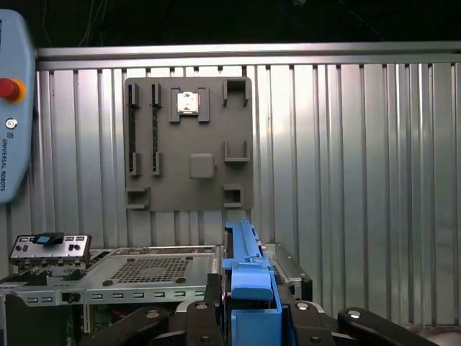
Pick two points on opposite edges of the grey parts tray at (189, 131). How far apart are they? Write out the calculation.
Physical span: about 21.6 cm
Opposite edges: (187, 78), (189, 210)
Apparent span = sqrt((189 - 187)^2 + (210 - 78)^2) = 132 px
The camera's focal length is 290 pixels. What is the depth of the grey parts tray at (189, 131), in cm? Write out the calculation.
Depth = focal length * physical span / apparent span = 290 * 21.6 / 132 = 47.5 cm
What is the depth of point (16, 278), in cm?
33.7
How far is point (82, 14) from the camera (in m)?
1.295
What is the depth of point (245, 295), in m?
0.116
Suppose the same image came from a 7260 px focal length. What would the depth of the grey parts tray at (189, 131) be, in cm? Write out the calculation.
Depth = focal length * physical span / apparent span = 7260 * 21.6 / 132 = 1188.0 cm
